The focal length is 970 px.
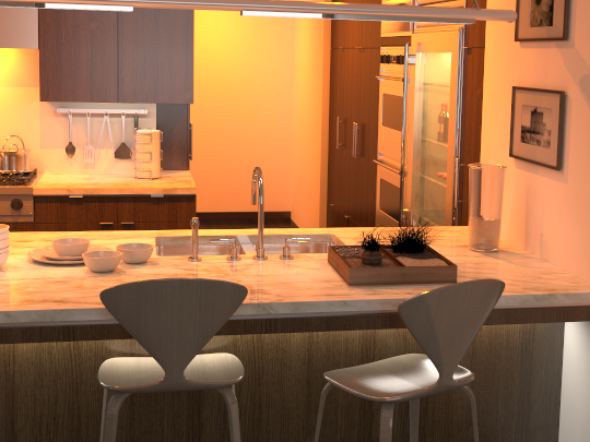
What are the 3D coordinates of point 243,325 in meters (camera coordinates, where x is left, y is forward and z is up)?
(0.16, 3.08, -0.33)

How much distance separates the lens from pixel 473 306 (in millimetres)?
2870

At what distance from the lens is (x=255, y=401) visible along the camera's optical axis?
3448mm

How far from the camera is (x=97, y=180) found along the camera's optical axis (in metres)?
5.83

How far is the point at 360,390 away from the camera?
2.99m

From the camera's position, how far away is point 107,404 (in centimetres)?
330

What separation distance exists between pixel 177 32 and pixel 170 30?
0.04m

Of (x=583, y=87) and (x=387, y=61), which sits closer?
(x=583, y=87)

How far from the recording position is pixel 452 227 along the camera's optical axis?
4.45 m

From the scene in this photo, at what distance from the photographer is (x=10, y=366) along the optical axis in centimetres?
329

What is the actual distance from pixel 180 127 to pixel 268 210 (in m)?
3.73

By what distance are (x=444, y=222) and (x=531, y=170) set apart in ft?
4.30

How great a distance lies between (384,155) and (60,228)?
84.6 inches

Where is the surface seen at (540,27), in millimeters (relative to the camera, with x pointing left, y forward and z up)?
(-963, 3717, 759)

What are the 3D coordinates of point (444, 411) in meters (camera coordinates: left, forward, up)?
(-0.55, 3.57, -0.70)

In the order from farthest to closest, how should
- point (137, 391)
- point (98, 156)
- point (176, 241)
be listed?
point (98, 156) > point (176, 241) > point (137, 391)

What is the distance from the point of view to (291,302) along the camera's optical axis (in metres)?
3.09

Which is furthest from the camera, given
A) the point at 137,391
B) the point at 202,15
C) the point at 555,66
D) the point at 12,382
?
the point at 202,15

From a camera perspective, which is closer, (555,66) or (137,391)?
(137,391)

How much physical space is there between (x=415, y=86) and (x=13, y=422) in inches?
123

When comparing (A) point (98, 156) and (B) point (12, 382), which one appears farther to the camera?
(A) point (98, 156)

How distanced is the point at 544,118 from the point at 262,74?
628 cm

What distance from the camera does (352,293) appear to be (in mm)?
3211
